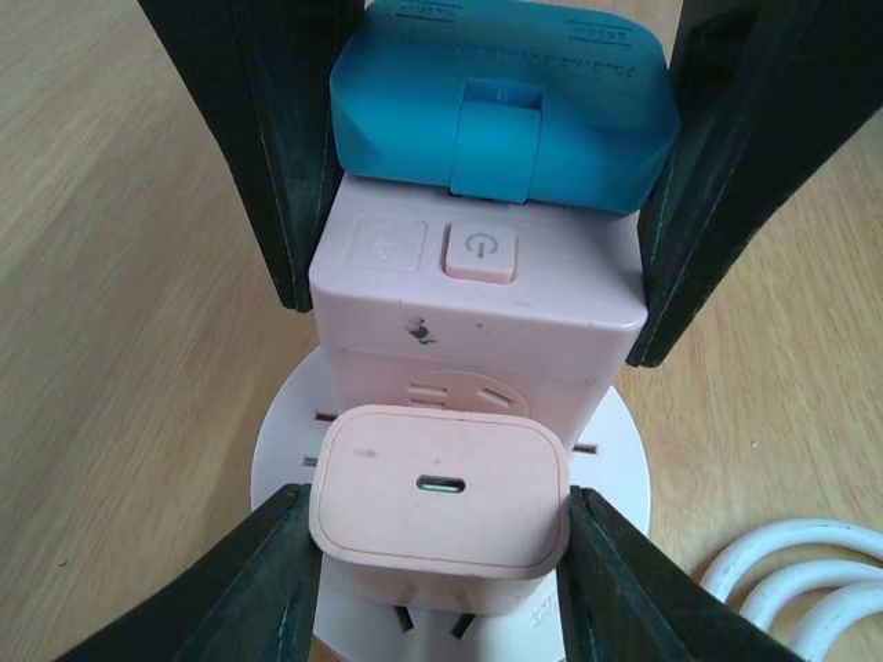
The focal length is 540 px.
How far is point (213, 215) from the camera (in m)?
0.22
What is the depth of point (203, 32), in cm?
7.1
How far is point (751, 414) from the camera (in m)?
0.18
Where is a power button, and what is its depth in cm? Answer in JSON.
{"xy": [479, 254], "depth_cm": 9.3}
